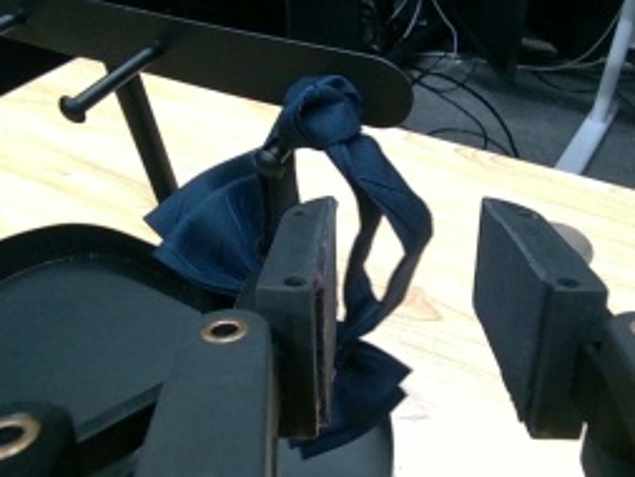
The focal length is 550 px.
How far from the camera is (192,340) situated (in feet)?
0.231

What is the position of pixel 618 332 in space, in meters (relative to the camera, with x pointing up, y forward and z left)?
(-0.012, 0.066, -0.038)

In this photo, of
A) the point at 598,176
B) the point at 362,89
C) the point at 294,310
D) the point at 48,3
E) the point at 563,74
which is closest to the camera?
the point at 294,310

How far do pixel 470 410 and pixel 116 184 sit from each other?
323 mm

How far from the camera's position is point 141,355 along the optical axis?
32.0 centimetres

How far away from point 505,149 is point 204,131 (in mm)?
1169

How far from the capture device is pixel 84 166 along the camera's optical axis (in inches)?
18.53

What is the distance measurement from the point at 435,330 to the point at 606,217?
159 millimetres

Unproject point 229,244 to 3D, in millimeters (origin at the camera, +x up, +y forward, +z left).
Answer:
(-2, 186, 29)

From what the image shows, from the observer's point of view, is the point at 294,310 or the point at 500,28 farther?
the point at 500,28

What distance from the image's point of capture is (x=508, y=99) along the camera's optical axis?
5.466 feet

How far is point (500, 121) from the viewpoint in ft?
5.146

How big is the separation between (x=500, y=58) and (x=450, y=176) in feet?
4.167

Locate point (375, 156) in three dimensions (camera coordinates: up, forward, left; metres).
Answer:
(0.020, 0.134, -0.014)

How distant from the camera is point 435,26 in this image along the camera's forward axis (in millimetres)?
1810

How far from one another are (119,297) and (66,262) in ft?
0.184

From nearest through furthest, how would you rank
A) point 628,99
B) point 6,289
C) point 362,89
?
point 362,89 → point 6,289 → point 628,99

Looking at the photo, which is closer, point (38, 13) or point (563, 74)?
point (38, 13)

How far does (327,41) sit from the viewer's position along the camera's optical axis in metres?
1.486

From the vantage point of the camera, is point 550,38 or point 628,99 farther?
point 550,38

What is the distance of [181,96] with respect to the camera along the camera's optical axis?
54.3 centimetres

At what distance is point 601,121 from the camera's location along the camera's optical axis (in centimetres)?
147.1
